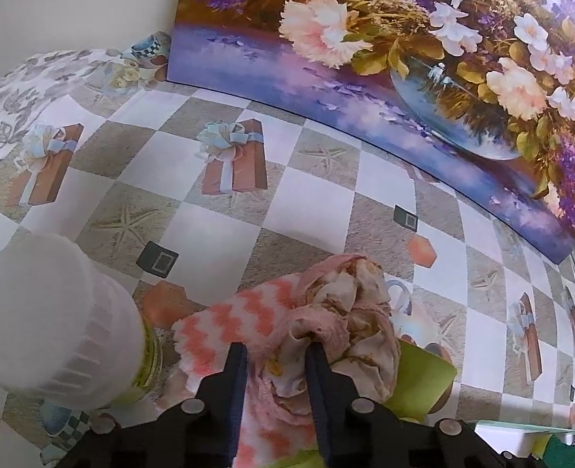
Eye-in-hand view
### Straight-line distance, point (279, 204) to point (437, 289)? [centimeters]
About 14.7 centimeters.

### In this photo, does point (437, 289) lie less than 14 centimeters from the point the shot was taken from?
No.

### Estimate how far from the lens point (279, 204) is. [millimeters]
About 224 millimeters.

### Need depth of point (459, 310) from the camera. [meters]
About 0.211 meters.

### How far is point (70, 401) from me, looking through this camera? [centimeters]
About 6.5 centimeters.

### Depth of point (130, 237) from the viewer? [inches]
About 7.2 inches.

